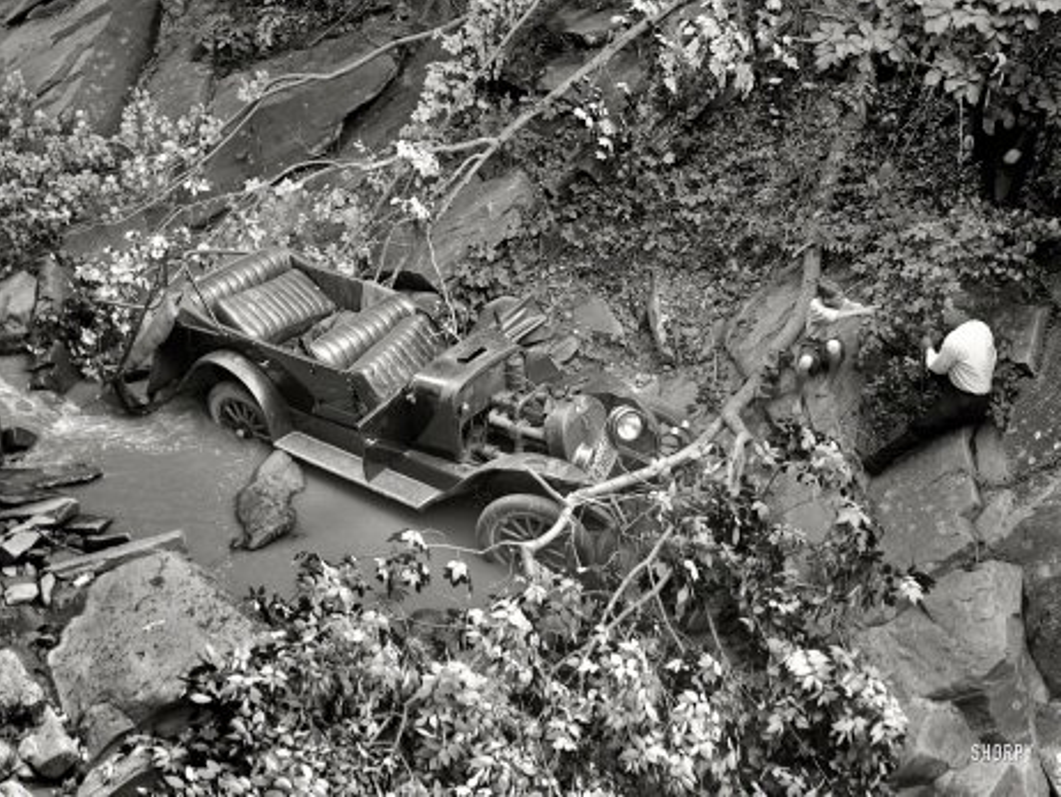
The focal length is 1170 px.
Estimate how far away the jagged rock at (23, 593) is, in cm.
756.4
